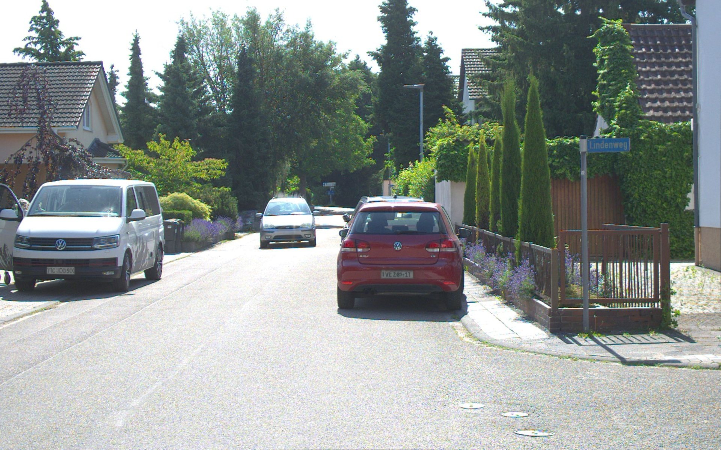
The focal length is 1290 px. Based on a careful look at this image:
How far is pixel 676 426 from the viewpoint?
8.66 metres

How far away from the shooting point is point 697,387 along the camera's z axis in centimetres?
1059

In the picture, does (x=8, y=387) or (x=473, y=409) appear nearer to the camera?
(x=473, y=409)

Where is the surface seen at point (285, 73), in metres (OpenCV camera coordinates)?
(-3.70, -7.42, 65.29)

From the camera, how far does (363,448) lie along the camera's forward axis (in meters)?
8.04

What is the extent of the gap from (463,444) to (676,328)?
6698 mm

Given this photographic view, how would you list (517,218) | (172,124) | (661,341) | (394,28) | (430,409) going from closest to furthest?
(430,409) < (661,341) < (517,218) < (172,124) < (394,28)

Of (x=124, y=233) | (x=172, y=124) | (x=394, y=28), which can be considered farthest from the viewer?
(x=394, y=28)

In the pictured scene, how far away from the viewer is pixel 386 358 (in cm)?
1251

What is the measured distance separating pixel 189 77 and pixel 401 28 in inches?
567

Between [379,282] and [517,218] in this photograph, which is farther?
[517,218]

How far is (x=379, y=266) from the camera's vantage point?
17.3 meters

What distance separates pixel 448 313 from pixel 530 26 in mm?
40832

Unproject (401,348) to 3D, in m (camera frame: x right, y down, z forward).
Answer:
(0.46, 1.33, 13.38)

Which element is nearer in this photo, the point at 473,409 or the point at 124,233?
the point at 473,409

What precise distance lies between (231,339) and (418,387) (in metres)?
4.05

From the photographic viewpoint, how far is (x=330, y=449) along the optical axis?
7934mm

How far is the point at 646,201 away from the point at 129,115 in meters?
27.8

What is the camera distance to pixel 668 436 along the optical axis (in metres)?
8.31

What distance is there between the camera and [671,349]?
42.7ft

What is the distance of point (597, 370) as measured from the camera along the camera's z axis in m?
11.6

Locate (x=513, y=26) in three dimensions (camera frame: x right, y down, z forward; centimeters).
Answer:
(670, -831, 5557)

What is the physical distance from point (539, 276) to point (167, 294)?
7176 millimetres
